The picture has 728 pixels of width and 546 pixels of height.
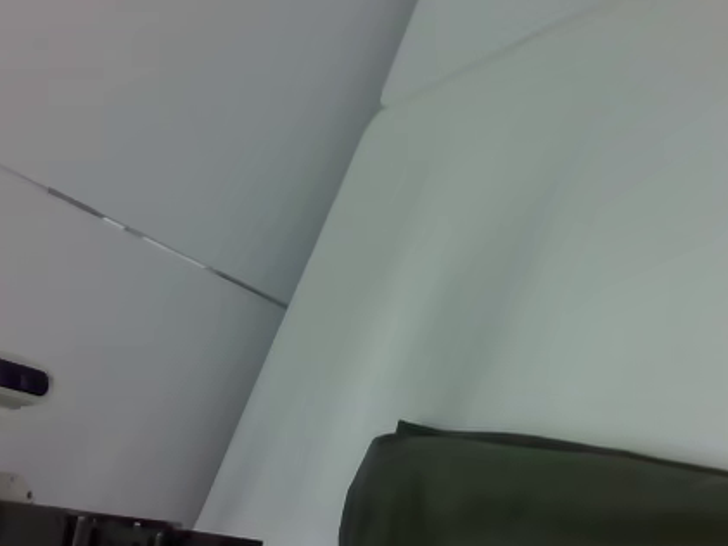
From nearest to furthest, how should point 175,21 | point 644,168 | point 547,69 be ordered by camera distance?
point 644,168 → point 547,69 → point 175,21

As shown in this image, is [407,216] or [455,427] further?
[407,216]

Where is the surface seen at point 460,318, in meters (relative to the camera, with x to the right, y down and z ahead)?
(0.062, 0.029, 0.669)

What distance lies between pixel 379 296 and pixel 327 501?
0.552ft

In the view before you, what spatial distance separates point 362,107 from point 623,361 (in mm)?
631

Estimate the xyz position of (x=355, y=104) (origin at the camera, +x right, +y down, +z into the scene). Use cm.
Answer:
(-0.9, -17.3, 107.8)

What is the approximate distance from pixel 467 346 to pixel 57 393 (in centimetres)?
48.6

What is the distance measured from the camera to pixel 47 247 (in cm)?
97.5

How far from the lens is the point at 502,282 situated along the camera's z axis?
642 millimetres

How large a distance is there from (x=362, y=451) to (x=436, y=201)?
0.202m

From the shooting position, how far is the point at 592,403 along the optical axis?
50.8cm

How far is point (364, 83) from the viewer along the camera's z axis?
108.0 centimetres

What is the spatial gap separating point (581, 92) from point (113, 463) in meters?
0.583

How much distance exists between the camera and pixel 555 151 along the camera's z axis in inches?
25.99

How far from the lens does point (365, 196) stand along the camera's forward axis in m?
0.938

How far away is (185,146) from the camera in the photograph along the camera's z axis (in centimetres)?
101.7

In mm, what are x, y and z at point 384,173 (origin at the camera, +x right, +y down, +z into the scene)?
(18, -87, 920)

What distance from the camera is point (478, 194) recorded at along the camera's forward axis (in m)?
0.732

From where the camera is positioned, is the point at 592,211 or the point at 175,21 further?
the point at 175,21

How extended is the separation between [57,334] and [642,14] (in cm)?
60.4

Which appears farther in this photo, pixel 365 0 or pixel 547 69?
pixel 365 0

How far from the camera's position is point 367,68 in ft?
3.547

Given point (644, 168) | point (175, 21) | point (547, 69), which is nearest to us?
point (644, 168)
